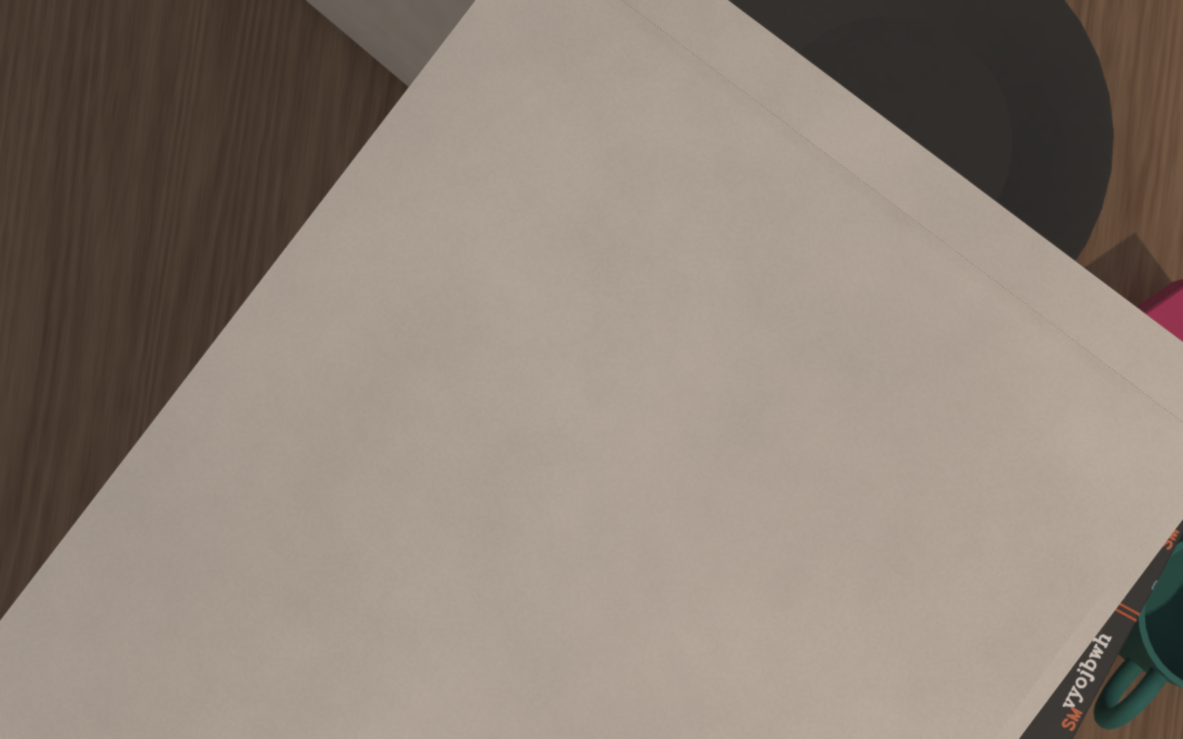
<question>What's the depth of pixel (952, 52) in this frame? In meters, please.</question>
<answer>about 1.042 metres</answer>
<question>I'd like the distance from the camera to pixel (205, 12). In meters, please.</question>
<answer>about 1.046 metres</answer>
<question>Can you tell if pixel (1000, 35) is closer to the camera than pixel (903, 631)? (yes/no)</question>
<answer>no</answer>
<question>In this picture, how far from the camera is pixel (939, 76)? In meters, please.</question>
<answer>about 1.041 metres</answer>
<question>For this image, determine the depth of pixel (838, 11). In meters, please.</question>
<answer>about 1.040 metres</answer>
